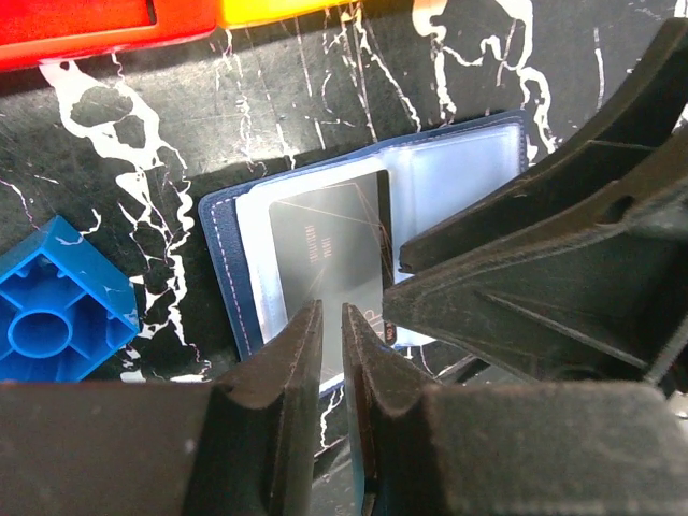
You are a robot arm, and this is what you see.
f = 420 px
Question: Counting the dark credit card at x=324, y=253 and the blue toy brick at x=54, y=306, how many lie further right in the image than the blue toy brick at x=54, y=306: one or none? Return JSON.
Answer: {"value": "one"}

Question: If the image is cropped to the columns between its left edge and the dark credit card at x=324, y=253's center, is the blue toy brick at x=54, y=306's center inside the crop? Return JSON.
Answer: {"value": "yes"}

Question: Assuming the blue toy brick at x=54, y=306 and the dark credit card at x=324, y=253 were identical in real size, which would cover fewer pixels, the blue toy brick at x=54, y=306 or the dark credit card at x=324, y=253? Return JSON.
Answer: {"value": "the dark credit card"}

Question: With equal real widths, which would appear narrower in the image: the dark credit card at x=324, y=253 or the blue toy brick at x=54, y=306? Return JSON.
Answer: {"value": "the dark credit card"}

